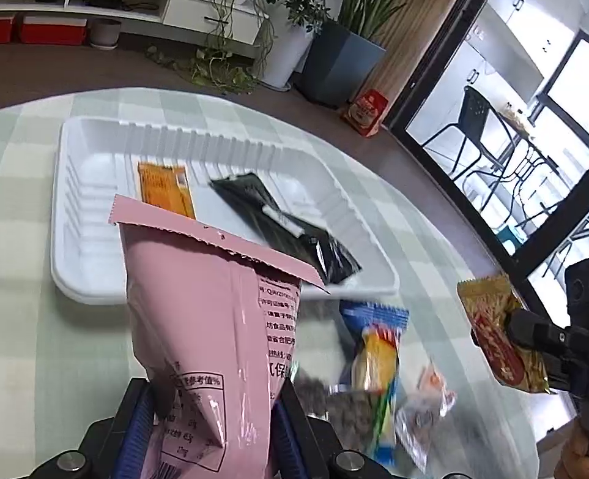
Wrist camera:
Question: Estimate the camera's range to pixel (21, 319). Report lengths in millimetres. Digits only.
Answer: 169

Question: depth from camera for pixel (300, 423)
Report lengths in millimetres. Digits only.
Answer: 91

Question: Depth of pixel (366, 149) minus depth of pixel (227, 122) (millimetres)? Digits only.
Answer: 1700

Question: pixel (435, 133) or pixel (334, 324) nearer to camera
Answer: pixel (334, 324)

Question: What depth would a depth sensor at the camera report for pixel (505, 261) (millimetres)? Digits only.
Answer: 2078

